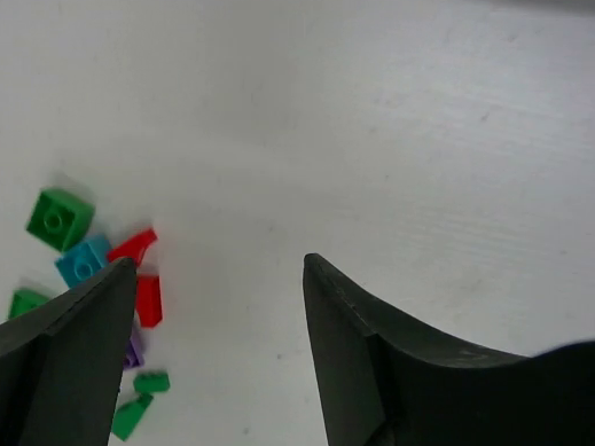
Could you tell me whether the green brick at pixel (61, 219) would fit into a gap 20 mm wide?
No.
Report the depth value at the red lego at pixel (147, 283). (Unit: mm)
299 mm.
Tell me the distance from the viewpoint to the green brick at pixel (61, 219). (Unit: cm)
29.2 cm.
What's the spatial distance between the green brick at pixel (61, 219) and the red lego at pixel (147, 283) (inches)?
2.7 in.
